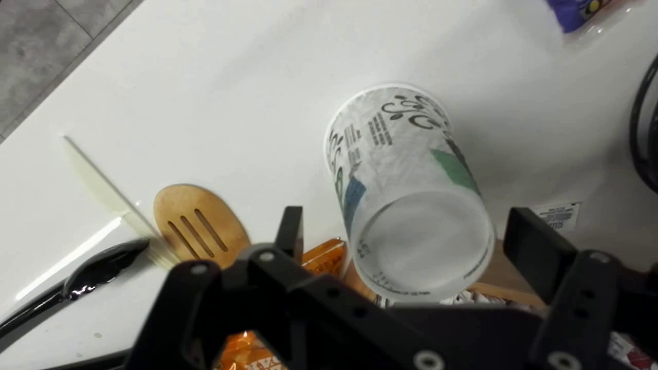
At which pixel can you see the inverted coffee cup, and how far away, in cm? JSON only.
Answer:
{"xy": [410, 190], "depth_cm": 15.2}

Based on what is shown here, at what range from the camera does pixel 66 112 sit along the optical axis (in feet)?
0.81

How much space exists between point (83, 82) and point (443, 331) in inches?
10.06

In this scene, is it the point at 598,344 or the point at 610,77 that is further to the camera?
the point at 610,77

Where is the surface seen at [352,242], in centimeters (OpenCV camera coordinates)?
(0.9, 2.4, 16.4)

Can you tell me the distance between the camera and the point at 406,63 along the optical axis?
232mm

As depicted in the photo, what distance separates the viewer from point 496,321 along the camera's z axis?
0.299ft

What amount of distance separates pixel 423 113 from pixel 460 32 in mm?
58

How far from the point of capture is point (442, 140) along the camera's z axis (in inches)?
7.40

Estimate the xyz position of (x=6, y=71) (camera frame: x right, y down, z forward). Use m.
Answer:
(-0.907, -0.323, 1.052)

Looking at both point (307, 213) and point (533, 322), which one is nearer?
point (533, 322)

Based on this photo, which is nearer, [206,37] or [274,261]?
[274,261]

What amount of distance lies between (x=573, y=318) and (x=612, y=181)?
0.24m

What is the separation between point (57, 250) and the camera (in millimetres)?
296

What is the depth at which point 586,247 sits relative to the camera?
0.982 ft

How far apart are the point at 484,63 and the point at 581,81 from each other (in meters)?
0.06

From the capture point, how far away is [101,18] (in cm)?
99.9

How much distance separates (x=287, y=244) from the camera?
126mm
